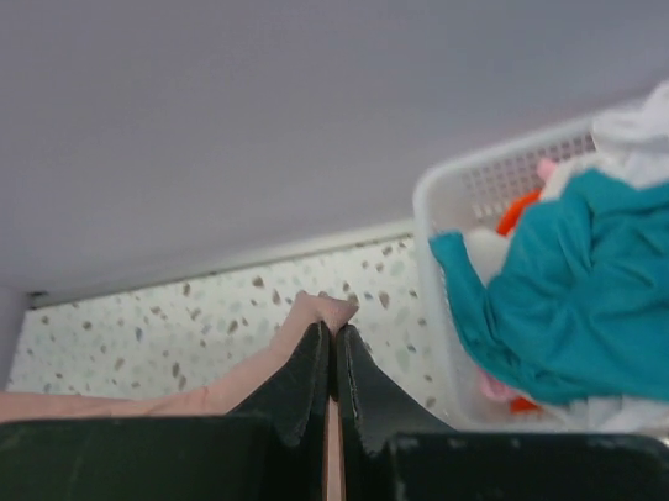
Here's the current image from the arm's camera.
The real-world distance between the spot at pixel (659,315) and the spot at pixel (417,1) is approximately 28.2cm.
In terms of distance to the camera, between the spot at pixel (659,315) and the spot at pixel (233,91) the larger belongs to the spot at pixel (233,91).
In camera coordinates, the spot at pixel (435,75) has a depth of 40.1cm.
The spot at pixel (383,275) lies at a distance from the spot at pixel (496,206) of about 15.8cm.
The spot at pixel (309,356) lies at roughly 11.2cm from the camera.
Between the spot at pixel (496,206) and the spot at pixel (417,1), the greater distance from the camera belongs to the spot at pixel (496,206).
